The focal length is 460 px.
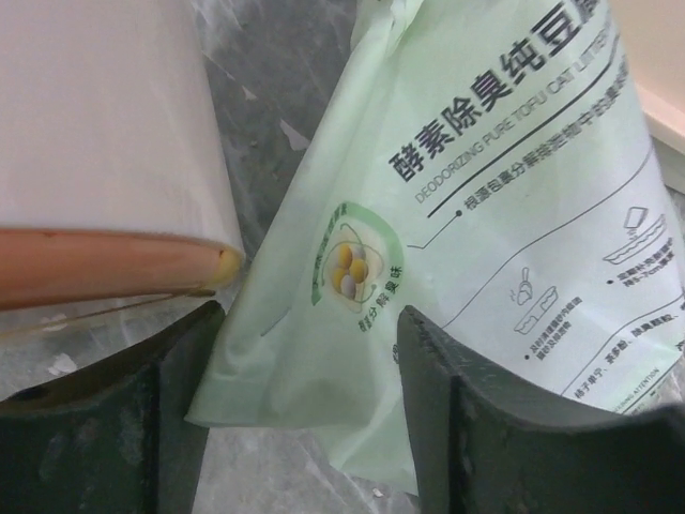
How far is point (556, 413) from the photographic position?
0.067 meters

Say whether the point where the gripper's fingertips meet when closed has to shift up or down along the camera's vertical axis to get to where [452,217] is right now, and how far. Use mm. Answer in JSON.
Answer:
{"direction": "up", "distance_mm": 33}

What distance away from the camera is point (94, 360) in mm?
240

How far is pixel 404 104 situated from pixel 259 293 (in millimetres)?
84

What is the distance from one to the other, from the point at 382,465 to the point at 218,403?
8.6 centimetres

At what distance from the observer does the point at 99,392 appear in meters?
0.076

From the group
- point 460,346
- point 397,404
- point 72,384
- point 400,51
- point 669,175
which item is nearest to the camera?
point 72,384

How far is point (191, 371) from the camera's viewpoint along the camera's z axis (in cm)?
10.9

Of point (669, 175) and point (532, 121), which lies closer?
point (532, 121)

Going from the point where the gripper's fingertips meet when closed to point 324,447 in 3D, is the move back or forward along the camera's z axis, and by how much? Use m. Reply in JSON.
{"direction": "forward", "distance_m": 0.028}

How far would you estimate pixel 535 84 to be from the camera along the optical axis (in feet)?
0.490

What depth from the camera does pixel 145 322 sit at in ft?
0.810

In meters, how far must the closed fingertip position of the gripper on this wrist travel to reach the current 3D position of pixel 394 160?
0.063

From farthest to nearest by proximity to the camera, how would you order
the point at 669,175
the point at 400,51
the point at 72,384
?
1. the point at 669,175
2. the point at 400,51
3. the point at 72,384

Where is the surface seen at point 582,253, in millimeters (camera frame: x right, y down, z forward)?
(88, -1, 170)

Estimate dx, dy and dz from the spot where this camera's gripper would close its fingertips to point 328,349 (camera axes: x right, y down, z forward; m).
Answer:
(0.005, 0.012, 0.005)

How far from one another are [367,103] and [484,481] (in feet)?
0.374

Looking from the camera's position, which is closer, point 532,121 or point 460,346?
point 460,346

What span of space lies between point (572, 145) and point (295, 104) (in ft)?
0.556

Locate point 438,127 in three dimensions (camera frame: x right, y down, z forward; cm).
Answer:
(3.4, -4.5, 16.3)

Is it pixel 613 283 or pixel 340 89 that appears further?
pixel 613 283

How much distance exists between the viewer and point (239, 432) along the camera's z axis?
0.256 m

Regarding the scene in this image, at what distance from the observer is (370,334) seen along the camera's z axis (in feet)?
0.553

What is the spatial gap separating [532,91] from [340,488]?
0.753 feet

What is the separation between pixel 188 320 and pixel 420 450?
68 mm

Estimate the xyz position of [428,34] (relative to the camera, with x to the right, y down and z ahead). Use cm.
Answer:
(2.8, -7.2, 15.0)

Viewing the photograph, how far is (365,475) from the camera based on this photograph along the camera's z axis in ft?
0.600
